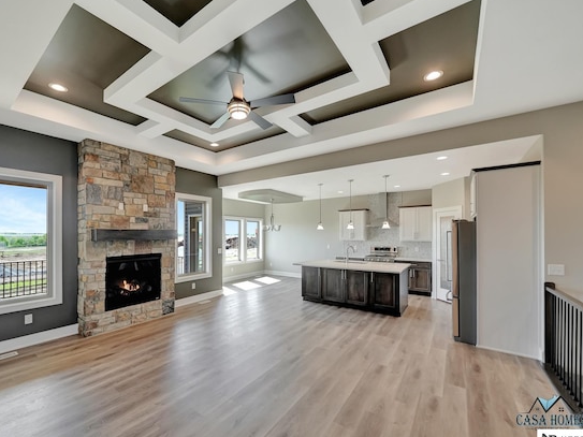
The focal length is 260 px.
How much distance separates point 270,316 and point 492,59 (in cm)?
468

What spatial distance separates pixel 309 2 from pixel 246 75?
4.09 ft

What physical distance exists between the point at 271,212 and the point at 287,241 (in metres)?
1.37

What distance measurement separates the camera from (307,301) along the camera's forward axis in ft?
20.3

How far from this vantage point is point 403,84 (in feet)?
10.9

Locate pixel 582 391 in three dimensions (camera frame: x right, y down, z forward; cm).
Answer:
(264, 158, 261)

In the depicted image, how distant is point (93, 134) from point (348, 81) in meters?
3.75

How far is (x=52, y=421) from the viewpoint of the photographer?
81.7 inches

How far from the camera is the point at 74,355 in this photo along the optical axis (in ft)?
10.7

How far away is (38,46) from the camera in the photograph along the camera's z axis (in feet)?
6.72

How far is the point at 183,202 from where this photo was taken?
610 cm

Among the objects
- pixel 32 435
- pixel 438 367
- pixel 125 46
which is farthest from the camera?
pixel 438 367

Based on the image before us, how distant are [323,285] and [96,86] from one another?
533 cm

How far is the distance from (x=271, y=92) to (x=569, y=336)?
420 cm

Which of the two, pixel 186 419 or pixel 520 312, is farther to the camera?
pixel 520 312

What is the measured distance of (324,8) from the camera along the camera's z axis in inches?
77.5

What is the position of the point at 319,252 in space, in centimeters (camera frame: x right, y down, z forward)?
(95, 123, 954)

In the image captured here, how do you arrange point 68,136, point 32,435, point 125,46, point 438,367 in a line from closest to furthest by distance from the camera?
point 32,435, point 125,46, point 438,367, point 68,136

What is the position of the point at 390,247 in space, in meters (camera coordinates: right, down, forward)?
(2.88, 0.87, 8.07)

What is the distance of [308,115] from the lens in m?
4.05

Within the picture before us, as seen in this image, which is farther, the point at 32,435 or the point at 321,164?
the point at 321,164

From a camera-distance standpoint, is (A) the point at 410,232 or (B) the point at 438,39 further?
(A) the point at 410,232

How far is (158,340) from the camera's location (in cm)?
380
